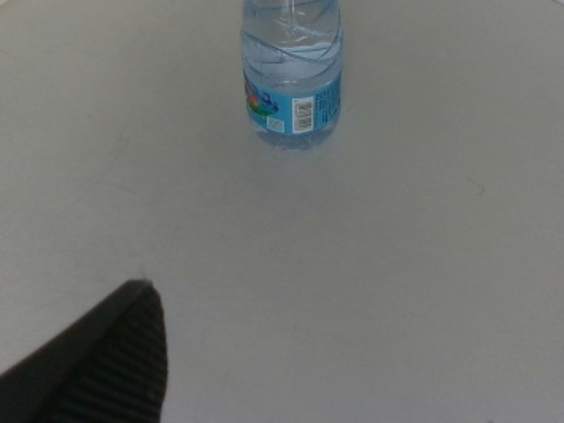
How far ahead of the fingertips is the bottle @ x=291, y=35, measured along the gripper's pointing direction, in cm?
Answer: 30.2
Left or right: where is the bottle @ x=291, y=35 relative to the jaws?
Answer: left
